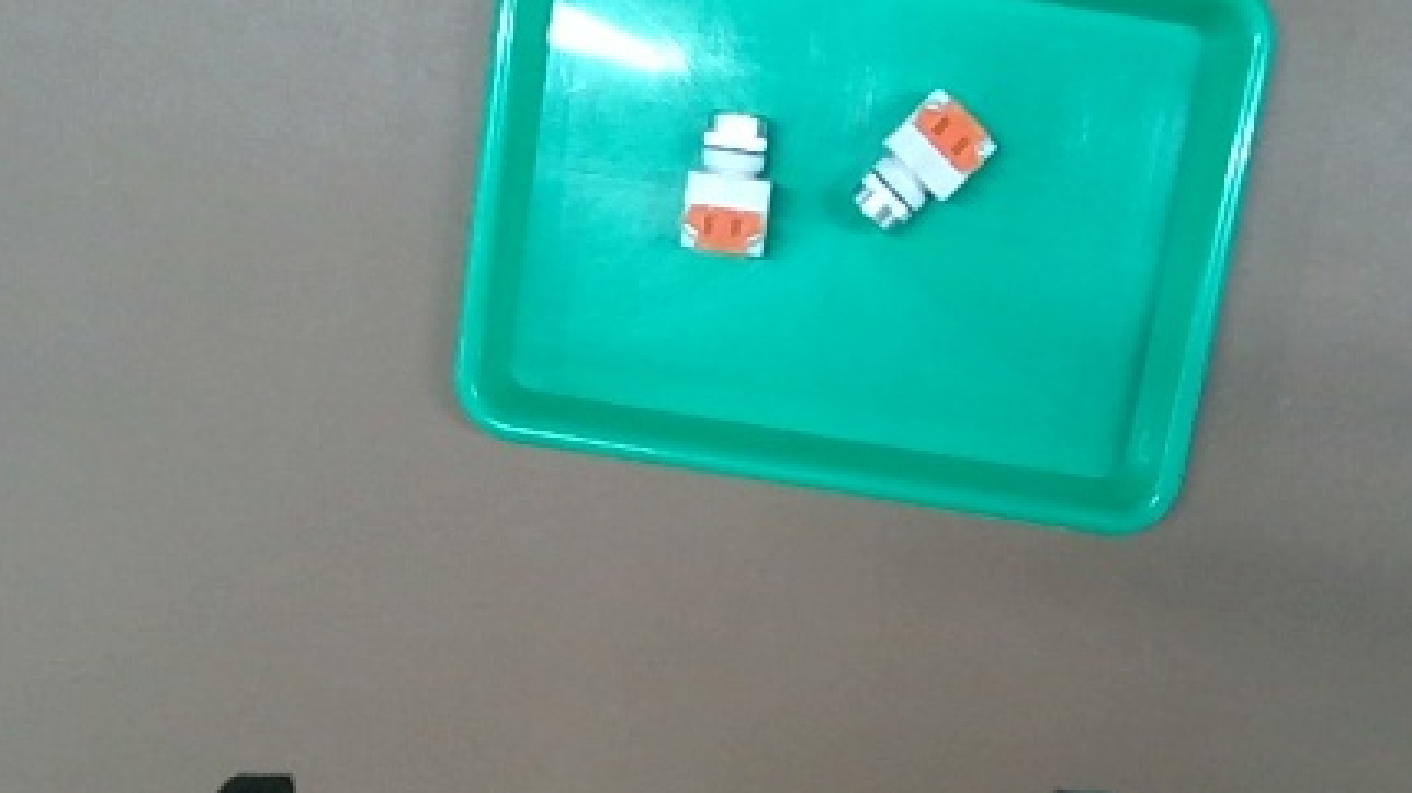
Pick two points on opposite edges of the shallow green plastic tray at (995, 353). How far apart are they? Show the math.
True size ≈ 33.5 cm
Edge pixels: (484, 148), (1225, 262)
Apparent size = √((1225 - 484)² + (262 - 148)²) = 750 px
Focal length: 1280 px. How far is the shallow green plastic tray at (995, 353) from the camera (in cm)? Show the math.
Depth = focal length · true size / apparent size = 1280 · 33.5 / 750 = 57.2 cm
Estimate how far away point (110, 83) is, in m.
0.590
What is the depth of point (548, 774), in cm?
64.6
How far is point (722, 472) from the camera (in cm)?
59.5
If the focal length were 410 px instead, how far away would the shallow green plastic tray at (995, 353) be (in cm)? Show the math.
Depth = focal length · true size / apparent size = 410 · 33.5 / 750 = 18.3 cm
